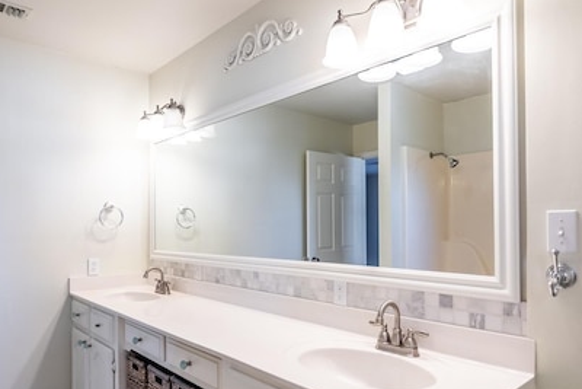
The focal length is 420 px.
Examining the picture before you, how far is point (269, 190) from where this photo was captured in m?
2.22

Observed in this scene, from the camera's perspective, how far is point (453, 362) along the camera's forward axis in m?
1.31

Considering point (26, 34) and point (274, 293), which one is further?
point (26, 34)

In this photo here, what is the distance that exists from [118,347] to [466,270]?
165 centimetres

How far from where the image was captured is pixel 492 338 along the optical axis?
1277mm

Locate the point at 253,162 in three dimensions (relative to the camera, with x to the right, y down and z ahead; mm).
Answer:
(-205, -167, 2305)

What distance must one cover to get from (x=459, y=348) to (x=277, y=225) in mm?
1043

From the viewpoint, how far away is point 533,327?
121 centimetres

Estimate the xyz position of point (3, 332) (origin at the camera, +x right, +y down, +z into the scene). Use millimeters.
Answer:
(-1721, 829, 2409)

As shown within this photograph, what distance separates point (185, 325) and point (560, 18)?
65.8 inches

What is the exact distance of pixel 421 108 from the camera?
158 cm

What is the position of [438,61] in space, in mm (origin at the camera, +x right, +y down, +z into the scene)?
(505, -449, 1510)

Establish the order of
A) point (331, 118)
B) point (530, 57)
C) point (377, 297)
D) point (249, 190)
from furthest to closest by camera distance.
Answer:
1. point (249, 190)
2. point (331, 118)
3. point (377, 297)
4. point (530, 57)

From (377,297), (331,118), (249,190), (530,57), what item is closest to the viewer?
(530,57)

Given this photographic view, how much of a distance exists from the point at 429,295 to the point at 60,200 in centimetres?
234

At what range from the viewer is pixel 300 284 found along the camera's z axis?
6.26 ft

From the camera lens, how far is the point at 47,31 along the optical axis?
8.15 feet

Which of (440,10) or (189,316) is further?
(189,316)

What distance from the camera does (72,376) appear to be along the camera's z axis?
2.60 meters

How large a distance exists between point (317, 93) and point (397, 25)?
487mm

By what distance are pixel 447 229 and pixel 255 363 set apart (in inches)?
30.8

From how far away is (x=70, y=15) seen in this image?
2316 mm
